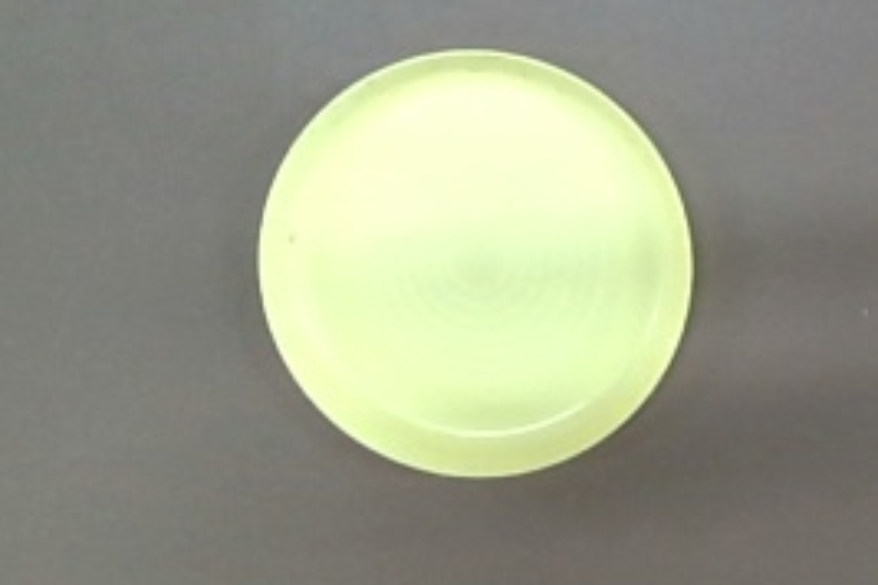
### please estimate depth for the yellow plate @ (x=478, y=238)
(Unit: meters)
0.555 meters

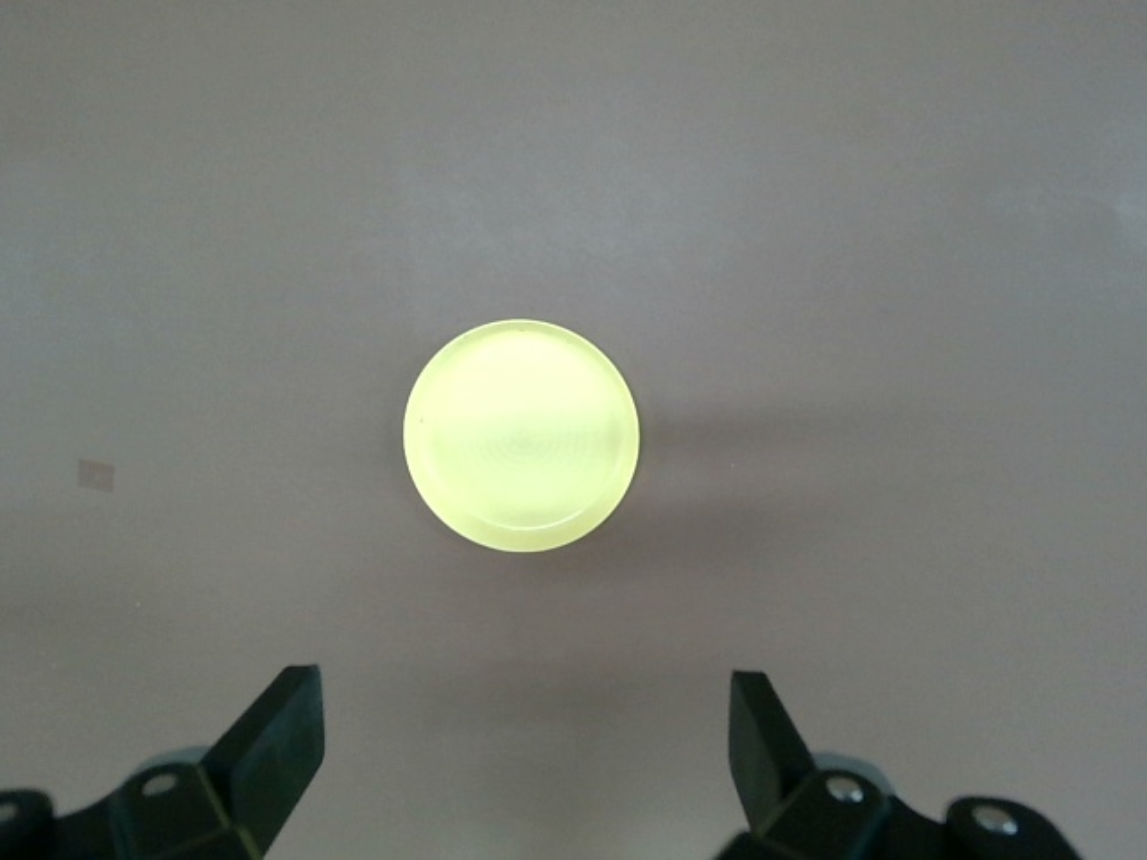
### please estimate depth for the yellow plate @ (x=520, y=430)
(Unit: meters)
0.558 meters

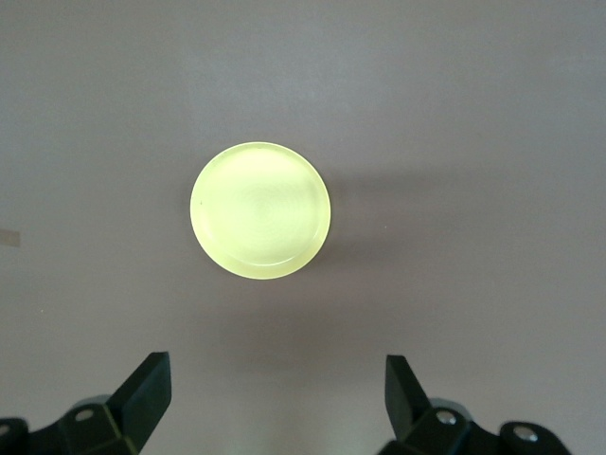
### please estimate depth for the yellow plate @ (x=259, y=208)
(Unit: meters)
0.496 meters

